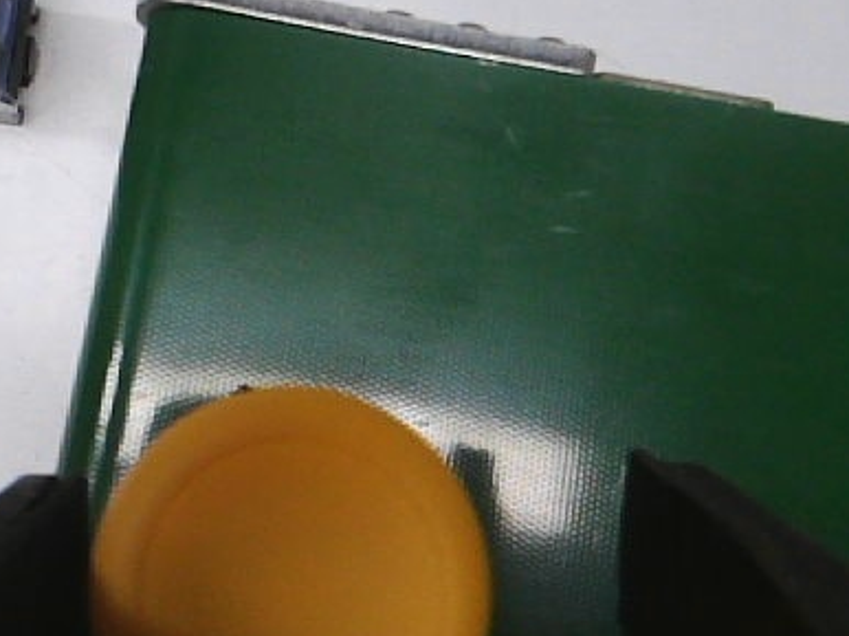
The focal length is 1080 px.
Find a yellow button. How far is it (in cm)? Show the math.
Location: (291, 557)
Edges: (95, 595), (489, 595)
Span in pixels = 489 − 95 = 394 px
Real span ≈ 4.2 cm
Distance from the camera = focal length × real span / span in pixels = 1080 × 4.2 / 394 = 11.5 cm
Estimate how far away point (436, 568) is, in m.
0.12
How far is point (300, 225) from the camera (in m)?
0.18
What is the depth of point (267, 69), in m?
0.19
